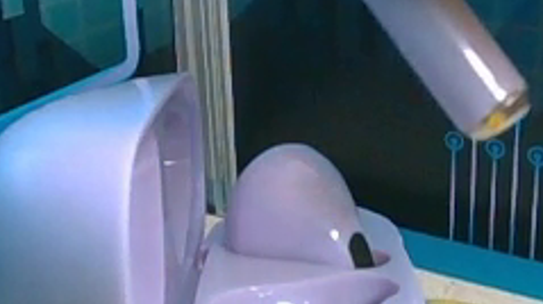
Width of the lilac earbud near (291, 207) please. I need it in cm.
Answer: 1.1 cm.
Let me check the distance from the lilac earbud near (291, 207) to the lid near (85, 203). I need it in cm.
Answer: 2.5 cm.
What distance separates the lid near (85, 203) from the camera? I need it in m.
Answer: 0.059 m.
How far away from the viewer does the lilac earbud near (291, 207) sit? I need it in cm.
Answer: 8.0 cm.
